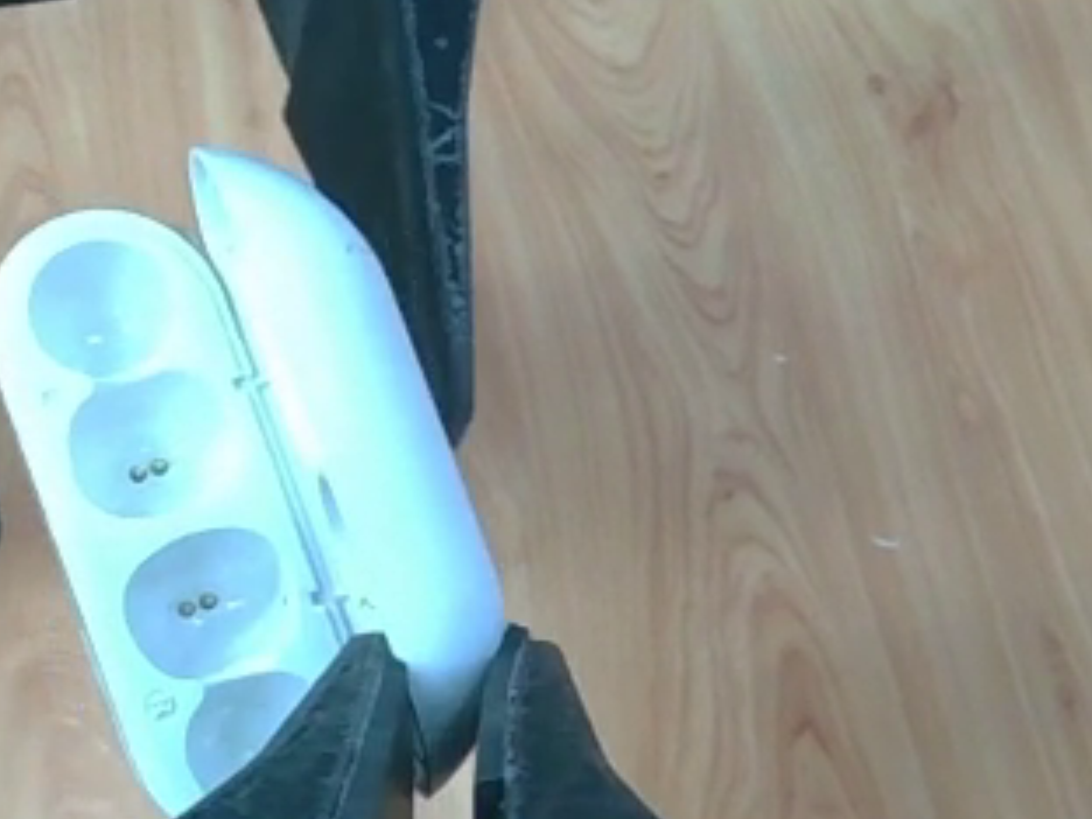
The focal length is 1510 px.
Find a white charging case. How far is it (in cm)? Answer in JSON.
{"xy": [211, 369], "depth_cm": 15.0}
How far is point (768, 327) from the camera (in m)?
0.448
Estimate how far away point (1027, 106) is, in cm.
46.3
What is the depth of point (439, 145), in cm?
17.2
